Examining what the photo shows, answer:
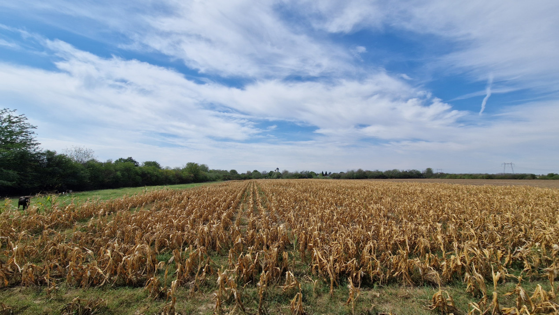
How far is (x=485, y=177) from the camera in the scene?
57.4 m

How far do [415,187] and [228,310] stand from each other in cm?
2582

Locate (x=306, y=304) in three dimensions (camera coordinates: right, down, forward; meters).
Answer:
(0.49, 2.69, 3.66)

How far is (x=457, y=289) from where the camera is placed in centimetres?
398

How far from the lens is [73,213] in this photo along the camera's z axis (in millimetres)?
9133

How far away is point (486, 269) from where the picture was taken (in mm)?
4395

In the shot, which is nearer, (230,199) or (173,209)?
(173,209)

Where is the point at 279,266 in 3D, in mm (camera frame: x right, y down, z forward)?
(5, 2514, 4605)

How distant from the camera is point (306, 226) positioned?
6719 millimetres

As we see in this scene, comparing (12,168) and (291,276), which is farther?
(12,168)

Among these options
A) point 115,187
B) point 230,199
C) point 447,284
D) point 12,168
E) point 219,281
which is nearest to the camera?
point 219,281

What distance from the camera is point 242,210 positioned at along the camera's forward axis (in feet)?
38.7

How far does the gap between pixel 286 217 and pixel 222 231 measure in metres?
3.29

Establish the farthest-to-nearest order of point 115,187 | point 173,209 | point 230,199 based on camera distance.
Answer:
point 115,187
point 230,199
point 173,209

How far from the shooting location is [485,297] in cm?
309

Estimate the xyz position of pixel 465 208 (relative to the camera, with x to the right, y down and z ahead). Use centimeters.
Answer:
(931, 253, 995)

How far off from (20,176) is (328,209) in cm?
3274

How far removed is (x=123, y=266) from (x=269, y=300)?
3318mm

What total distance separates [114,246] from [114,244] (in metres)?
0.30

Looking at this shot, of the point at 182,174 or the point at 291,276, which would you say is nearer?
the point at 291,276

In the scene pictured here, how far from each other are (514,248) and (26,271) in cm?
1211

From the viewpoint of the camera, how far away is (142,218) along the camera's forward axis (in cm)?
819

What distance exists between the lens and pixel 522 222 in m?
7.29
